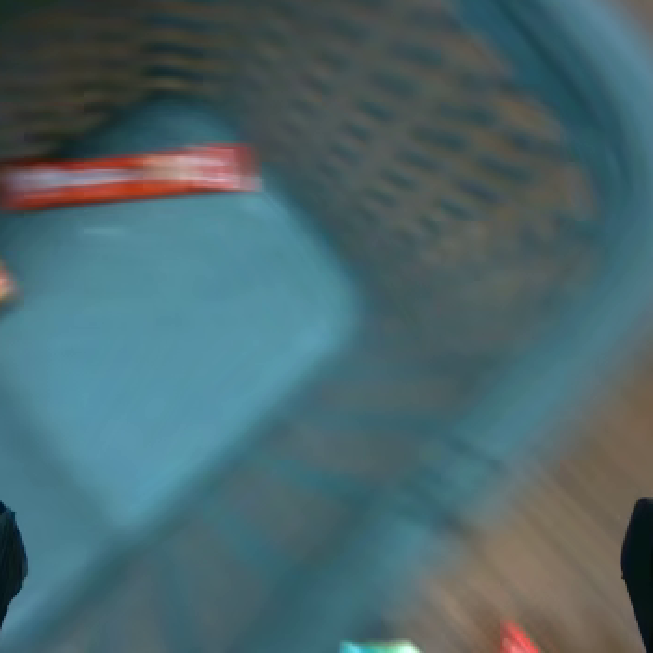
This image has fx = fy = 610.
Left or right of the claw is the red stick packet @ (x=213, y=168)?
Left for the red stick packet @ (x=213, y=168).
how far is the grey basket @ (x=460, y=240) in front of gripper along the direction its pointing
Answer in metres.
0.24 m.
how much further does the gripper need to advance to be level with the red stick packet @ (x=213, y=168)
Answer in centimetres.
That'd be 35 cm.
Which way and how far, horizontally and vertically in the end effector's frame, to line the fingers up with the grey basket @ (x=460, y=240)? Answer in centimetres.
The sideways and vertical offset from the gripper's axis to the grey basket @ (x=460, y=240) is 7 cm right and 3 cm down.
